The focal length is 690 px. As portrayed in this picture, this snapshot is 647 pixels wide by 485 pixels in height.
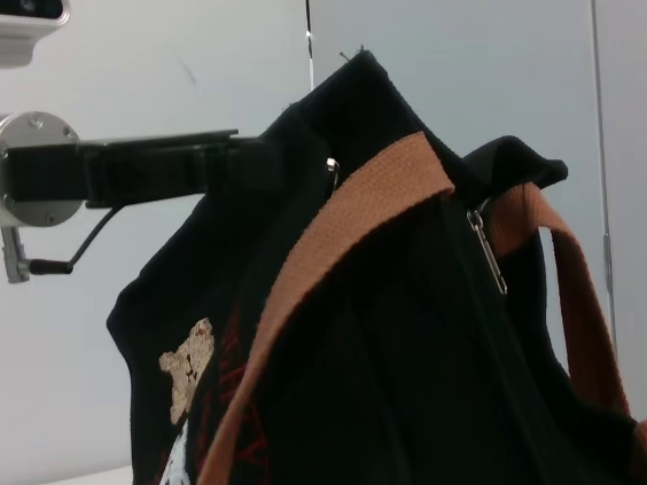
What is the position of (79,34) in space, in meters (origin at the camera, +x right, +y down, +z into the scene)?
(-0.228, -0.195, 0.665)

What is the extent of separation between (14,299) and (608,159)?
52.9 centimetres

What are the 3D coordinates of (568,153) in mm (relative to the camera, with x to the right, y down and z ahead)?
(200, -73, 563)

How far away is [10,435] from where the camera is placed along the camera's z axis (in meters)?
0.656

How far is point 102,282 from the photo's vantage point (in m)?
0.685

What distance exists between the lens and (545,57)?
1.884 feet

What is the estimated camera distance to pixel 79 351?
68.2cm

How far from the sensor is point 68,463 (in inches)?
27.00

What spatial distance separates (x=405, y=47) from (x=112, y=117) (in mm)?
291

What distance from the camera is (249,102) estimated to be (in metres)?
0.745

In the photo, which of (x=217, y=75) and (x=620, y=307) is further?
(x=217, y=75)

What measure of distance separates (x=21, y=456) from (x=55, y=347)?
10.4 centimetres

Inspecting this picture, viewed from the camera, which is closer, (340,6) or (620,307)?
(620,307)

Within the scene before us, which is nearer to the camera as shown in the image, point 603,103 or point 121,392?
point 603,103

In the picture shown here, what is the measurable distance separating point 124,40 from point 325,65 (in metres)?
0.207

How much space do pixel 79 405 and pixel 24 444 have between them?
0.188ft

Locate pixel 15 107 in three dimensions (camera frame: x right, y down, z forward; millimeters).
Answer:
(-276, -122, 641)

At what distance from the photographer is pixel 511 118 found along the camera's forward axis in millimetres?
599

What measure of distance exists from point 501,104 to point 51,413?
19.91 inches

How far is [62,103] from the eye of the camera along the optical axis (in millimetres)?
659

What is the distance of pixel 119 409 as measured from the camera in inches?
28.21
